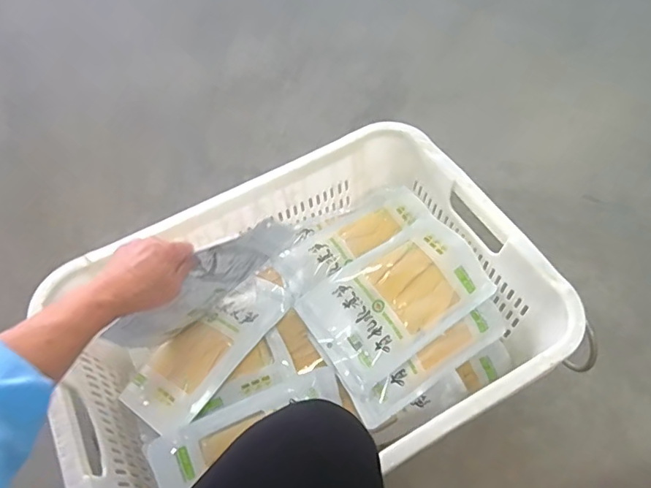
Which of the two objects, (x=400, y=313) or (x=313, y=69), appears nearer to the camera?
(x=400, y=313)

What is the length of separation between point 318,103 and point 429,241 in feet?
1.835

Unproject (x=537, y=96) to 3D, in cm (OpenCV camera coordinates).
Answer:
(48.7, -33.8, 116.1)

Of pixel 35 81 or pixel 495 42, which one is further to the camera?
pixel 35 81

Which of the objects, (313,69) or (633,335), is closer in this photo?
(633,335)

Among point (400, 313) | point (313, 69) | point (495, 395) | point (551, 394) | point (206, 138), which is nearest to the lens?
point (495, 395)

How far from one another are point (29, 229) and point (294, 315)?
2.097 feet

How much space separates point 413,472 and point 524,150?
2.289 ft

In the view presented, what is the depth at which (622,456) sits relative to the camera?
74.7cm

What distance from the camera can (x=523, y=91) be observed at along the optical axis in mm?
1166

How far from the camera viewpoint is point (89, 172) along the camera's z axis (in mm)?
1073

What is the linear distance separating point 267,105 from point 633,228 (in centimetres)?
78.1

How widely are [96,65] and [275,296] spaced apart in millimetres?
1128

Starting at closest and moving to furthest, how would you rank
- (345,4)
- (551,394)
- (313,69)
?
(551,394) < (313,69) < (345,4)

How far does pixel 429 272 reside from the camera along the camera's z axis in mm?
716

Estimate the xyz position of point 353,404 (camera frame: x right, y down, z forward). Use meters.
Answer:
(0.036, 0.211, 0.664)

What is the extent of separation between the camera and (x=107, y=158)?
1.088 metres

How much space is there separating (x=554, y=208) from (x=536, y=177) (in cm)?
8.7

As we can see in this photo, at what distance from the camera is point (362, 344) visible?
0.688 meters

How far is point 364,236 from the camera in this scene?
76.8 centimetres

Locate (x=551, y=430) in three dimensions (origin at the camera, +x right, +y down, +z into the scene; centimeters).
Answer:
(34.0, 28.1, 76.1)

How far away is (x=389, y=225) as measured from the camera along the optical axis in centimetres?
78.3

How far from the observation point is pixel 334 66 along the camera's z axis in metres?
1.218
